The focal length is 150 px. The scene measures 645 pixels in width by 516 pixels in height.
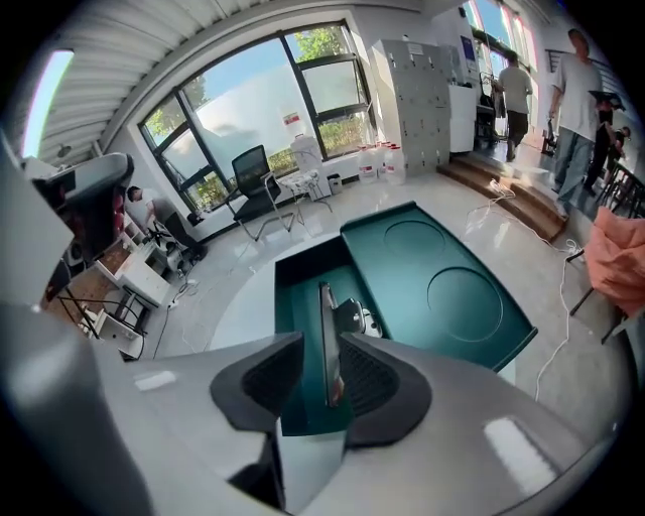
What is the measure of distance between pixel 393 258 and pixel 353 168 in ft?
7.583

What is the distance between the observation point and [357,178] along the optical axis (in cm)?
216.3

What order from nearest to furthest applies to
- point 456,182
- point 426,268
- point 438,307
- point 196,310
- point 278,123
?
point 438,307 → point 426,268 → point 196,310 → point 456,182 → point 278,123

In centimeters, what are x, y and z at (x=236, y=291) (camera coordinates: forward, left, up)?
(129.3, 82.5, -32.4)

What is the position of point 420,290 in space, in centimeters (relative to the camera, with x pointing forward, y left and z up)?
(14.4, -10.3, -3.6)

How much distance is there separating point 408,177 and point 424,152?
423 millimetres

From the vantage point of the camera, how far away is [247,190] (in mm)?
1643

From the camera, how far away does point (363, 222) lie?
0.230 metres

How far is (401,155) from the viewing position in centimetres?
154.2

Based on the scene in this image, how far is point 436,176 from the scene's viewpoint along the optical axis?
5.560ft

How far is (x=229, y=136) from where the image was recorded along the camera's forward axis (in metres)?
1.660

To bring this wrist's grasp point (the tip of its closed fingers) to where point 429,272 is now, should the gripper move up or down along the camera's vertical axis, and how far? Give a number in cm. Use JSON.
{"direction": "up", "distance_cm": 3.6}

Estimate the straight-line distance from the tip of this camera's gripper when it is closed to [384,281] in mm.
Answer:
100

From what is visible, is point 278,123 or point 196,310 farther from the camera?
point 278,123

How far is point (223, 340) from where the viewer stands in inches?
9.42

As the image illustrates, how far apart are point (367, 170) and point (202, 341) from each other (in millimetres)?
2681

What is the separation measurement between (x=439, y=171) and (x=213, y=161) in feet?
11.207

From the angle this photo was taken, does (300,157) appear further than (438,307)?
Yes

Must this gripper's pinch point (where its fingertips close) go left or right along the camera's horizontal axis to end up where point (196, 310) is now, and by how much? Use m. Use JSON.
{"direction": "left", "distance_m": 1.327}

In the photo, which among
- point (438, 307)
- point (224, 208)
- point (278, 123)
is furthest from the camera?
point (224, 208)

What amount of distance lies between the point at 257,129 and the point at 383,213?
2534 millimetres

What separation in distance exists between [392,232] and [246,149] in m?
2.619

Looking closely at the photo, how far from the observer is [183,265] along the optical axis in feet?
6.317

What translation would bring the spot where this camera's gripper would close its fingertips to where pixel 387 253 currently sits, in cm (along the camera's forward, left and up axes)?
(8.2, -8.9, 5.8)

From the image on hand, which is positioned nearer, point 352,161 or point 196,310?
point 196,310

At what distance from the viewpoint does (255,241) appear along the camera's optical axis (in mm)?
1806

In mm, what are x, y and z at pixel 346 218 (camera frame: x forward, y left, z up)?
(1589, -238, 422)
